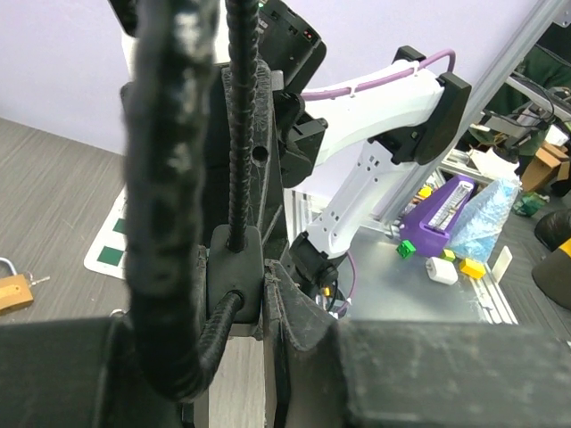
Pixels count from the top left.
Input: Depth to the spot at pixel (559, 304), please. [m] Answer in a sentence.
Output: The z-distance from the camera to the spot at pixel (559, 304) is 2.69 metres.
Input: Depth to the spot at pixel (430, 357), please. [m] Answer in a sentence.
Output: The z-distance from the camera to the spot at pixel (430, 357) is 0.03 metres.
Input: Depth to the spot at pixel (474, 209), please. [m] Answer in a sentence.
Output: The z-distance from the camera to the spot at pixel (474, 209) is 1.00 metres.
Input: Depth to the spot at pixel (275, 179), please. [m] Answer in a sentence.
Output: The z-distance from the camera to the spot at pixel (275, 179) is 0.22 metres.
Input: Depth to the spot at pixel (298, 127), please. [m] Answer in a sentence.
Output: The z-distance from the camera to the spot at pixel (298, 127) is 0.34 metres.
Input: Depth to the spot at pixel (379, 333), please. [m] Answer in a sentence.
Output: The z-distance from the camera to the spot at pixel (379, 333) is 0.04 metres.
